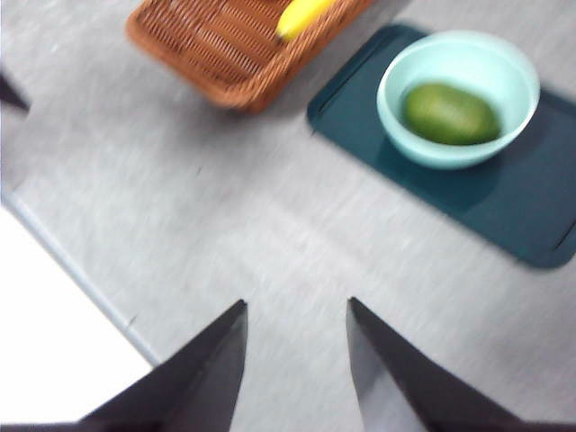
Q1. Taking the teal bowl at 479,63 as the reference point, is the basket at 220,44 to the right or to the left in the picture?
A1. left

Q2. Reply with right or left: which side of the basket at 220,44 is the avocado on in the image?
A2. right

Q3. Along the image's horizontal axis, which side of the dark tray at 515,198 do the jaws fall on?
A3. left

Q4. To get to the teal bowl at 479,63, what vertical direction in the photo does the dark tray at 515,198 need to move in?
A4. up

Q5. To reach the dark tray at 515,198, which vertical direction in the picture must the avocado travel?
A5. down

